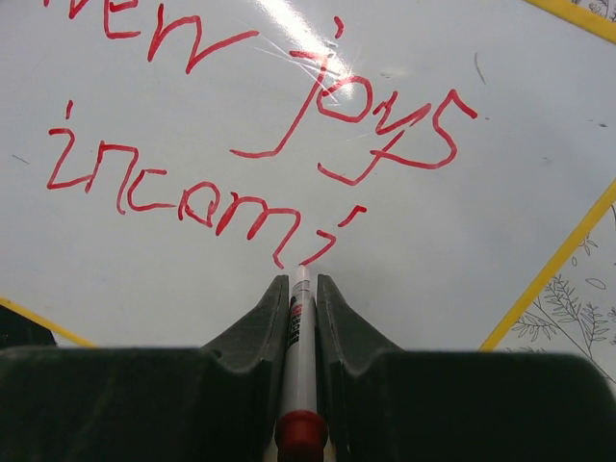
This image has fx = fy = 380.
- the depth at the surface at column 235, row 167?
- about 7.2 in
- I'd like to know the distance between the surface at column 47, row 193 and the surface at column 577, row 274.
- about 12.9 in
- does the surface at column 160, row 21 sit further than 3.6 in away from the lens
Write 1 for yes and 0 for no.
- 1
- Is it the surface at column 140, row 103 or the surface at column 577, row 274 that's closer to the camera?
- the surface at column 140, row 103
- depth of the surface at column 47, row 193
- about 8.3 in
- Find the depth of the surface at column 486, row 116.
- about 6.2 in
- How far is the surface at column 160, row 21 located from the surface at column 140, row 103?
- about 1.5 in
